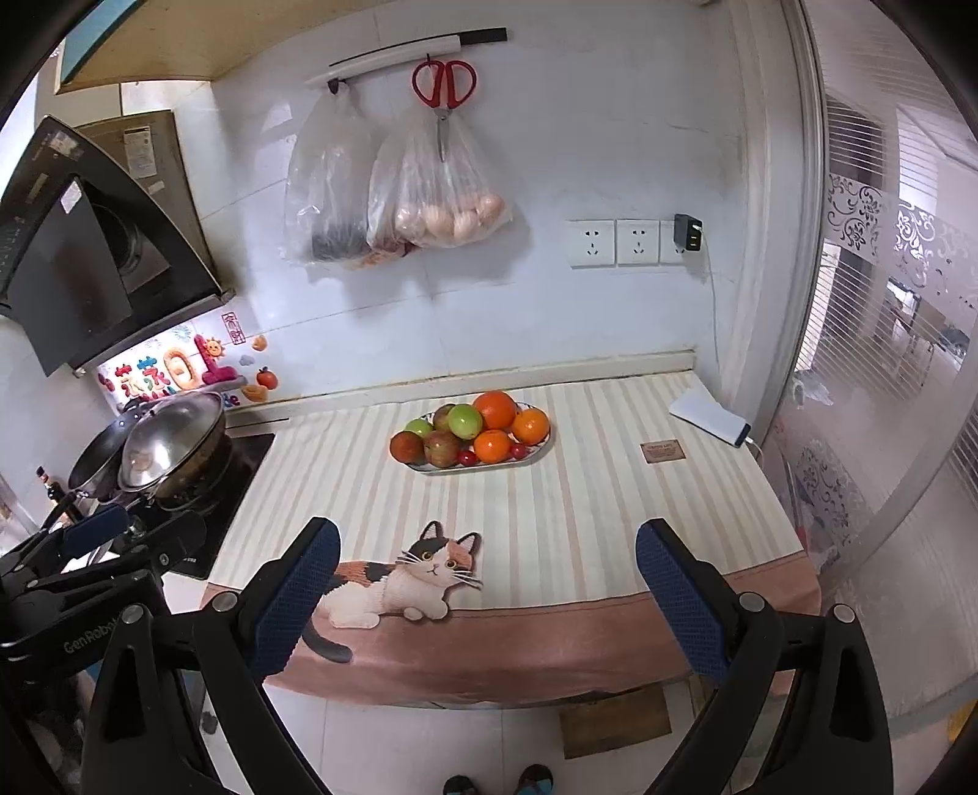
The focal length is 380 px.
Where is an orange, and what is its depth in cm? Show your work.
Position in the image: (531, 426)
Edge pixels: (517, 440), (544, 413)
Span in the image = sqrt((544 - 517)**2 + (440 - 413)**2) = 38 px
Physical span ~ 6.4 cm
Depth = focal length * physical span / span in the image = 380 * 6.4 / 38 = 64.0 cm
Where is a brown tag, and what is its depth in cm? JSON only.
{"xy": [657, 451], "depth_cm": 60.6}
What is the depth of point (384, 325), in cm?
72.4
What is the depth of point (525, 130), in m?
0.49
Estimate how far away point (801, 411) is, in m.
0.55
